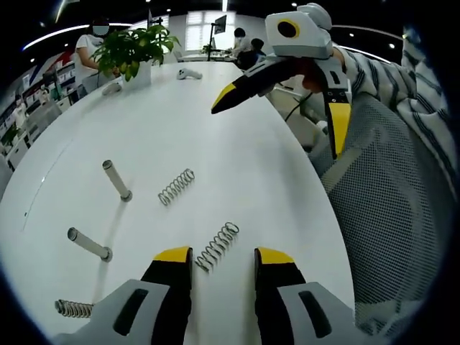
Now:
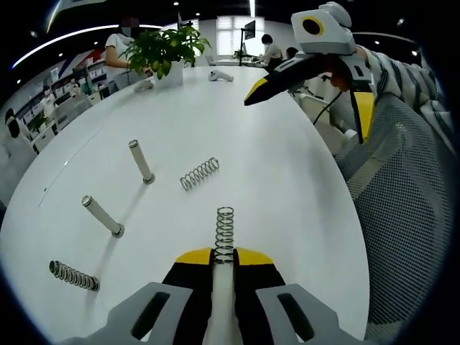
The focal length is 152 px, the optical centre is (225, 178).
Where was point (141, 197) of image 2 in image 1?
[121, 216]
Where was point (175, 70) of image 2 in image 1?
[143, 70]
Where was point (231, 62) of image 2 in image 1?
[199, 57]
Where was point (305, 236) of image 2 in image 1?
[284, 237]
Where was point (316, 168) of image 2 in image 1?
[290, 168]
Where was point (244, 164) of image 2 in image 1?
[218, 171]
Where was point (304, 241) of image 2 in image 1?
[283, 242]
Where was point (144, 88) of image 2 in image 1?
[112, 91]
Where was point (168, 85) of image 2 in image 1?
[136, 86]
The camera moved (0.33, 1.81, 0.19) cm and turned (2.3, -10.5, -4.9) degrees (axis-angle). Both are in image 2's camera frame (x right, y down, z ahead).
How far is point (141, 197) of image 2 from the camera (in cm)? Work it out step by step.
Same point in image 1: (121, 216)
Lens distortion: too large to triangulate
Estimated depth ≈ 15.9 cm
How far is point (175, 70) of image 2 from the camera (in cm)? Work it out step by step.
Same point in image 1: (143, 70)
Lens distortion: too large to triangulate
Estimated depth ≈ 53.4 cm
